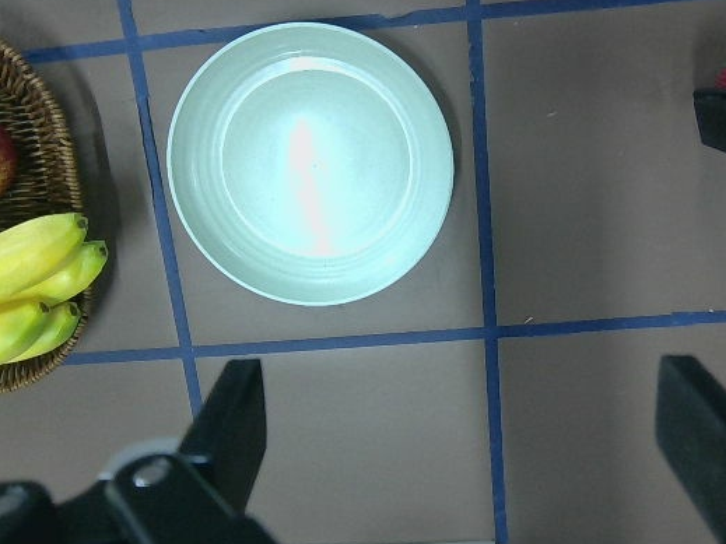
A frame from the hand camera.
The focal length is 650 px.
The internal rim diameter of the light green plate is 18.6 cm.
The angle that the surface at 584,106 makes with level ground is 0 deg.
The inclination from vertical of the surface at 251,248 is 68 deg.
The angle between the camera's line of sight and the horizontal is 69 deg.
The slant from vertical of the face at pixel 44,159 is 62 deg.
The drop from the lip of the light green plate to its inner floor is 1.7 cm.
